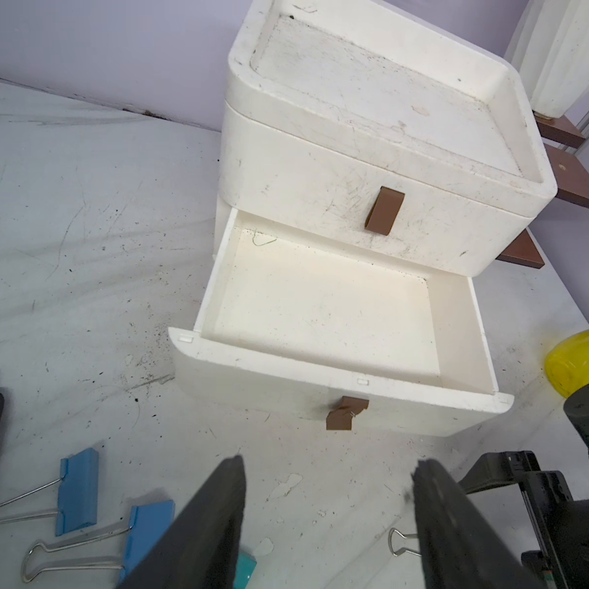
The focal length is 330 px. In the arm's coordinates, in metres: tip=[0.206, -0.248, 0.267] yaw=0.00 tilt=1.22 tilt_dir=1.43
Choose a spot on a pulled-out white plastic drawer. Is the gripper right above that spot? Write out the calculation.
Pulled-out white plastic drawer: pixel (324, 322)
Spot straight below the gripper: (229, 556)
Error right in the image ≈ 0.046 m
Error up in the image ≈ 0.170 m
Image right, in the arm's axes = (cos(yaw), sin(yaw)) = (cos(0.00), sin(0.00)) = (1.000, 0.000)
Image up, in the arm's axes = (-sin(yaw), cos(yaw)) = (0.000, 1.000)
Move = error right × image right + error up × image up = 0.046 × (1.000, 0.000) + 0.170 × (0.000, 1.000) = (0.046, 0.170) m
New position = tip + move = (0.206, -0.248) + (0.046, 0.170) = (0.252, -0.078) m
Distance to move = √(0.046² + 0.170²) = 0.176 m
Lined up (within 0.02 m)? 0.176 ≥ 0.02, so no
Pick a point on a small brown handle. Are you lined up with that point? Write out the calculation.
Small brown handle: pixel (350, 406)
Spot straight below the gripper: (229, 556)
Error right in the image ≈ 0.057 m
Error up in the image ≈ 0.077 m
Image right, in the arm's axes = (cos(yaw), sin(yaw)) = (cos(0.00), sin(0.00)) = (1.000, 0.000)
Image up, in the arm's axes = (-sin(yaw), cos(yaw)) = (0.000, 1.000)
Move = error right × image right + error up × image up = 0.057 × (1.000, 0.000) + 0.077 × (0.000, 1.000) = (0.057, 0.077) m
New position = tip + move = (0.206, -0.248) + (0.057, 0.077) = (0.263, -0.171) m
Distance to move = √(0.057² + 0.077²) = 0.096 m
Lined up (within 0.02 m)? 0.096 ≥ 0.02, so no
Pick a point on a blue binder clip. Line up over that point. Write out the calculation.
Blue binder clip: pixel (75, 512)
Spot straight below the gripper: (229, 556)
Error right in the image ≈ -0.121 m
Error up in the image ≈ 0.021 m
Image right, in the arm's axes = (cos(yaw), sin(yaw)) = (cos(0.00), sin(0.00)) = (1.000, 0.000)
Image up, in the arm's axes = (-sin(yaw), cos(yaw)) = (0.000, 1.000)
Move = error right × image right + error up × image up = -0.121 × (1.000, 0.000) + 0.021 × (0.000, 1.000) = (-0.121, 0.021) m
New position = tip + move = (0.206, -0.248) + (-0.121, 0.021) = (0.085, -0.227) m
Distance to move = √((-0.121)² + 0.021²) = 0.123 m
Lined up already (within 0.02 m)? 0.123 ≥ 0.02, so no
